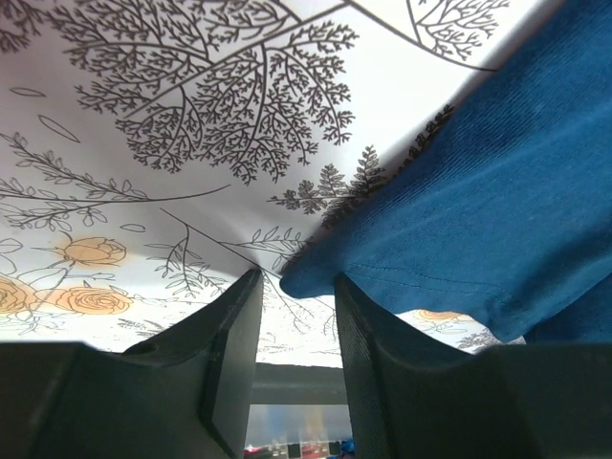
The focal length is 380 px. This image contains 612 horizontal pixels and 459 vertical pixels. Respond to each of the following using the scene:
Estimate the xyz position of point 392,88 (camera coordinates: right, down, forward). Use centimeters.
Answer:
(2.1, -3.3, 8.5)

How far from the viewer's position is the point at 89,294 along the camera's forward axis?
0.147 meters

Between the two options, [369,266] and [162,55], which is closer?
[162,55]

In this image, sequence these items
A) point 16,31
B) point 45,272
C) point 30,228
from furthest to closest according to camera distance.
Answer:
point 45,272 > point 30,228 > point 16,31

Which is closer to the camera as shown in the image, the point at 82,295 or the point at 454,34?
the point at 454,34

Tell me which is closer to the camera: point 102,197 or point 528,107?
point 528,107

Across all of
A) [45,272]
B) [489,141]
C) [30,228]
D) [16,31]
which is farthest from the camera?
[45,272]

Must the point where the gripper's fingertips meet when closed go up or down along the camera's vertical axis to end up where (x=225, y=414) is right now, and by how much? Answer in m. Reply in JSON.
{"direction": "down", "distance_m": 0.022}

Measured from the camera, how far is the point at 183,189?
10.4cm

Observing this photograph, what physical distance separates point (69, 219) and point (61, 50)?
0.055 m

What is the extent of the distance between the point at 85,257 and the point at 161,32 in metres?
0.086

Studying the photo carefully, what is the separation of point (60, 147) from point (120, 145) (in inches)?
0.53

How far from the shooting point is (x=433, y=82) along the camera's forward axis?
85mm

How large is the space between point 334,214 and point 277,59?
5.7 cm

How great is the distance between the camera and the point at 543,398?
3.0cm

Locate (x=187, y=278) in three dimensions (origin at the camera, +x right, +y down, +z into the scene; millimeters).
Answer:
(-43, 18, 146)

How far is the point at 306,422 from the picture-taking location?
493 millimetres

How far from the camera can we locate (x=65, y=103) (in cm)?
7.8

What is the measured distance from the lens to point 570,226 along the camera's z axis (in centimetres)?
13.3

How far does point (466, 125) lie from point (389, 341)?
0.177 feet

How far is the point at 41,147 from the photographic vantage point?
8.7 centimetres

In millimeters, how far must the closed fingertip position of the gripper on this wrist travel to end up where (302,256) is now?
13

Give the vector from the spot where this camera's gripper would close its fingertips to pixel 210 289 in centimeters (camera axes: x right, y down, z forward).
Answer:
(-3.5, 0.5, 0.5)

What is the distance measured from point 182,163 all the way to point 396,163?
0.191 feet

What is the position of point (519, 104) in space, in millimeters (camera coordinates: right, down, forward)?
(49, -28, 82)

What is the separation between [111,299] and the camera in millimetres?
153

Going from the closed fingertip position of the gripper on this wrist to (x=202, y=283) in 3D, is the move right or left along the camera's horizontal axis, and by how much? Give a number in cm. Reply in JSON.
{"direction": "left", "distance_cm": 3.7}
